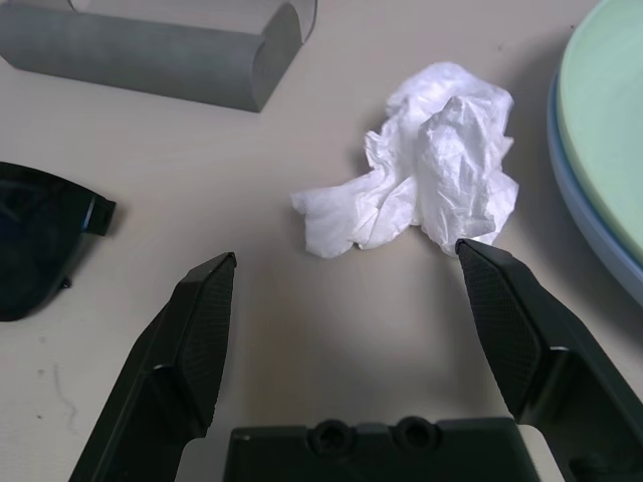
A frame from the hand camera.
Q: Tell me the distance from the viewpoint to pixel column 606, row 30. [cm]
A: About 15.5 centimetres
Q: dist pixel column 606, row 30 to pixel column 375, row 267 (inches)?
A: About 5.2 inches
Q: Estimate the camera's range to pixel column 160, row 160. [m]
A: About 0.170 metres
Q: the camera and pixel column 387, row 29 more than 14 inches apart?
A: Nope
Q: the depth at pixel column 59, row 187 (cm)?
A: About 13.8 centimetres
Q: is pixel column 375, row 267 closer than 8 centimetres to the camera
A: Nope
